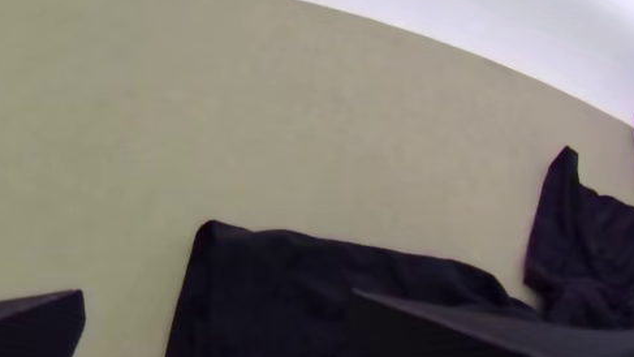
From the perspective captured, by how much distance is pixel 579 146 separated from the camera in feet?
1.70

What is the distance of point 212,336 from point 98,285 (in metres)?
0.08

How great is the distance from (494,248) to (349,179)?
0.14 m

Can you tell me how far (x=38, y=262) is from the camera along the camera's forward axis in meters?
0.23

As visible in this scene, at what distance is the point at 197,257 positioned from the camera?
10.27 inches

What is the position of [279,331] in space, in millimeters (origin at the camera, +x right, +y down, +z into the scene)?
(-19, 88, 248)

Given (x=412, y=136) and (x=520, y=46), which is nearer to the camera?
(x=412, y=136)

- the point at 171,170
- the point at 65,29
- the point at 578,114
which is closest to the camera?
the point at 171,170

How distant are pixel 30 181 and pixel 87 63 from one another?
0.12 meters

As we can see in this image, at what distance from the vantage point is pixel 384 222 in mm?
335

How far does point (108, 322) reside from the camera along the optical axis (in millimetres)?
227

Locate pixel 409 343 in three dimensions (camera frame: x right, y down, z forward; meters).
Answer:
(0.020, 0.032, 0.085)

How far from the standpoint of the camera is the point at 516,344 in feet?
0.20

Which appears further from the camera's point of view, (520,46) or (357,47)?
(520,46)

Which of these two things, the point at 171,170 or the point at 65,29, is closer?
the point at 171,170

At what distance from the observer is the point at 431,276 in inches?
11.86

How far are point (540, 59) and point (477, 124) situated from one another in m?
0.26

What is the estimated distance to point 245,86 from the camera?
0.37 meters

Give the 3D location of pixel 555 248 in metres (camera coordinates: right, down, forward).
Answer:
(0.233, 0.063, 0.385)

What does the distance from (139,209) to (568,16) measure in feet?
1.99

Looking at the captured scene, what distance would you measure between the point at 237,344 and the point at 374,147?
0.20m

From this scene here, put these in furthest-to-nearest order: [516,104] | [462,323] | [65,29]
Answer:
1. [516,104]
2. [65,29]
3. [462,323]

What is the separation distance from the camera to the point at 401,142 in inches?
15.47
